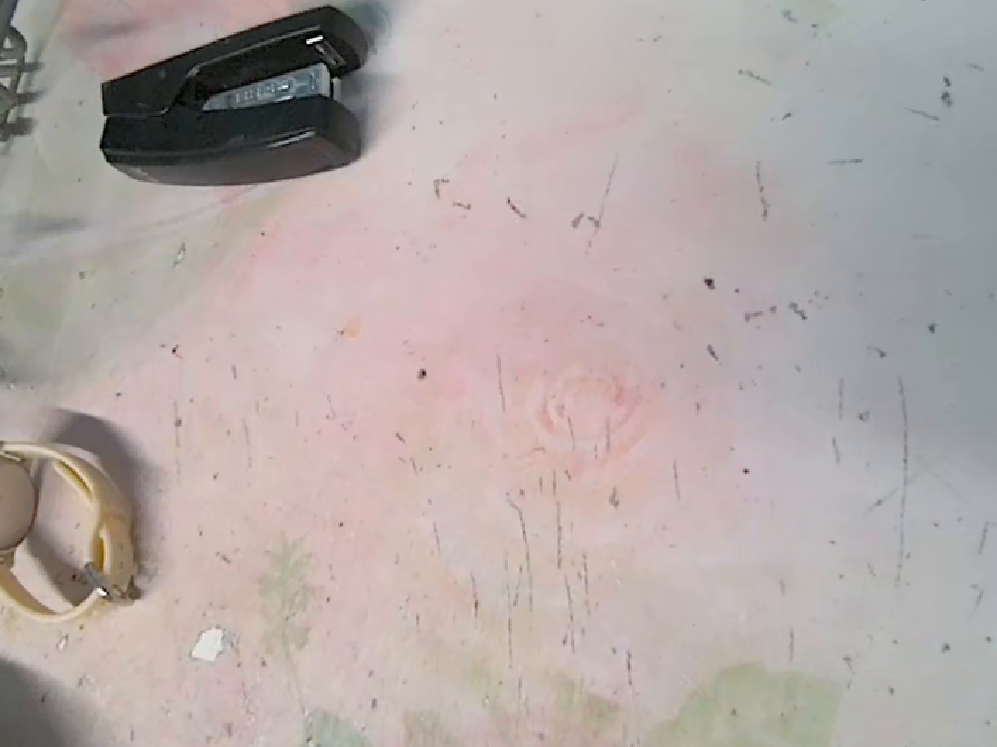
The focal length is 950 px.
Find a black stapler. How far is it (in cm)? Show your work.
Location: (217, 116)
Opposite edges: (107, 158), (336, 83)
Apparent span = √((336 − 107)² + (158 − 83)²) = 241 px
Real span ≈ 9.3 cm
Depth = focal length × real span / apparent span = 950 × 9.3 / 241 = 36.7 cm
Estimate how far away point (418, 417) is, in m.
0.306
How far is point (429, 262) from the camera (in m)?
0.323
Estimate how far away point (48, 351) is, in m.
0.373
